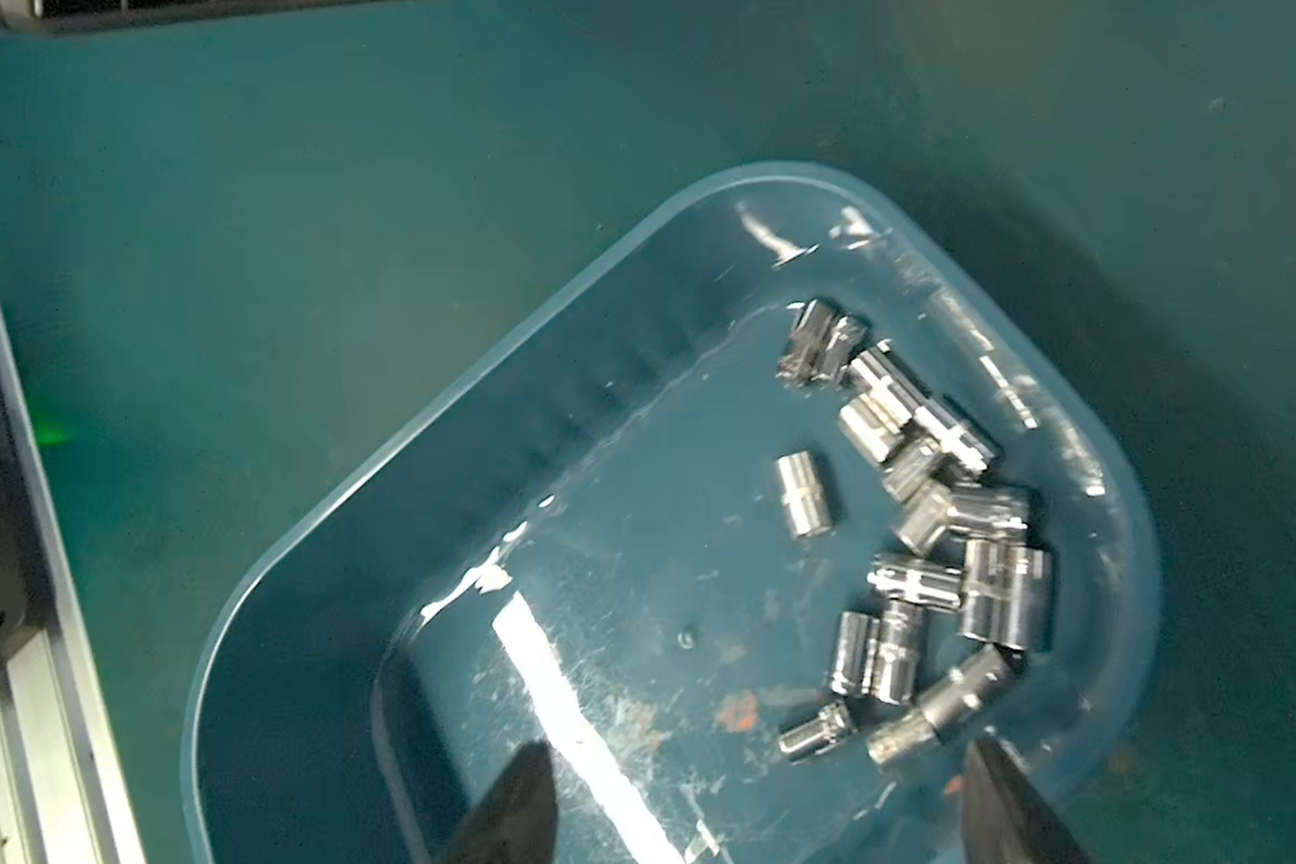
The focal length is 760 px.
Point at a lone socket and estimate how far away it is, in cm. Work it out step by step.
Location: (806, 495)
Edges: (793, 453), (813, 535)
Size in the image = sqrt((813 - 793)^2 + (535 - 453)^2) = 84 px
Physical size: about 2.5 cm
Distance from the camera = focal length * physical size / size in the image = 760 * 2.5 / 84 = 22.6 cm
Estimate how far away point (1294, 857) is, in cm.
18.9
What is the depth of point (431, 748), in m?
0.258
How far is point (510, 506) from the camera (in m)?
0.268
